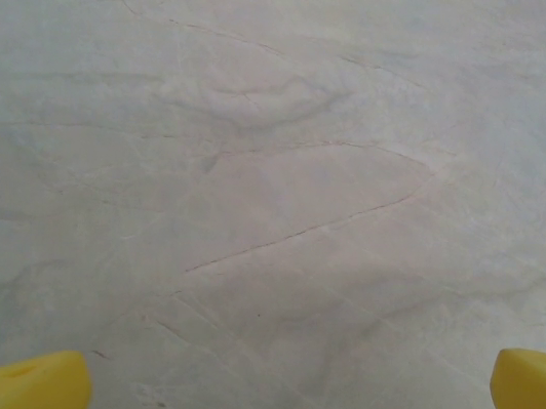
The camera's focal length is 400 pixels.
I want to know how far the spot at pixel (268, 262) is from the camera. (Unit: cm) 15.6
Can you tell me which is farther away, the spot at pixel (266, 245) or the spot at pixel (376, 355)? spot at pixel (266, 245)
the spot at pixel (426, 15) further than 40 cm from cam No
